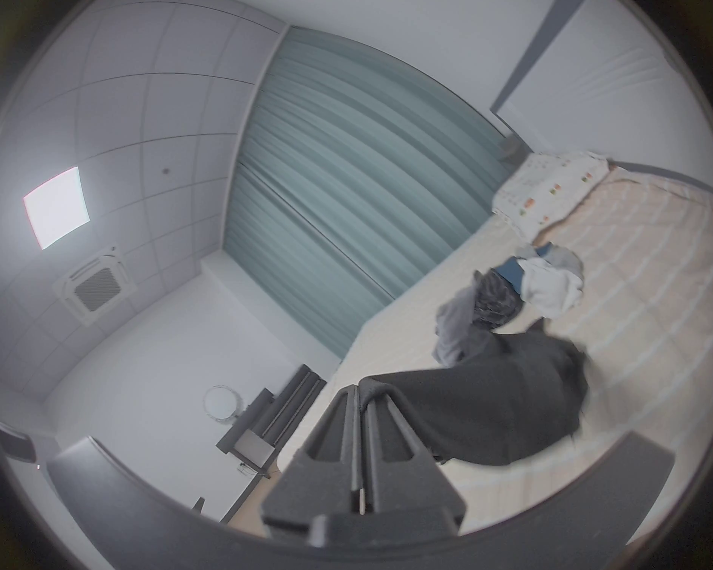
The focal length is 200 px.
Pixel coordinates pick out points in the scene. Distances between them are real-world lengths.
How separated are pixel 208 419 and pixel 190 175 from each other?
3042 mm

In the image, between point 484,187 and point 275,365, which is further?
point 275,365

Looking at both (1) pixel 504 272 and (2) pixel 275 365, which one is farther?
(2) pixel 275 365

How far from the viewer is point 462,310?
1.808ft

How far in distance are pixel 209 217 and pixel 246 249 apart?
733mm

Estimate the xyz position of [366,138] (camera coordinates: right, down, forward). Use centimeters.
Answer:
(8.4, -119.1, 136.0)

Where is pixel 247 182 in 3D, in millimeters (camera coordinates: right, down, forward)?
(-1351, -1277, 2068)

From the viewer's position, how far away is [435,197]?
1.39 metres

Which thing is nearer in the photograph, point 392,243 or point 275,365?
point 392,243

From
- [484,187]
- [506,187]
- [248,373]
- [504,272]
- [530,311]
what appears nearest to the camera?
[530,311]

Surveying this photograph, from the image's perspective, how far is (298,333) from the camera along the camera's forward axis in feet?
9.69

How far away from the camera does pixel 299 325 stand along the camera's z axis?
9.951 feet

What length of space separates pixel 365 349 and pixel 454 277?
0.77 metres

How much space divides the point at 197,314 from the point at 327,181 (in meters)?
2.82

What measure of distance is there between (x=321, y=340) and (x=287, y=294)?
907 mm

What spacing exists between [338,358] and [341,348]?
1.039 feet

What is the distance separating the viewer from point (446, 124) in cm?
108.9

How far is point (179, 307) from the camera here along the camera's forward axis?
243.9 centimetres

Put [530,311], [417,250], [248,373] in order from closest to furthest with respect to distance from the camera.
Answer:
[530,311], [417,250], [248,373]

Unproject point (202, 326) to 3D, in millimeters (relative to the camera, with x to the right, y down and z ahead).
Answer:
(-2400, 643, 2514)

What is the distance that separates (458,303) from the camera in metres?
0.56

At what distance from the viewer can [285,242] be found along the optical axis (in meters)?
2.29

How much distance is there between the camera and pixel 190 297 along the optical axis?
8.580 feet
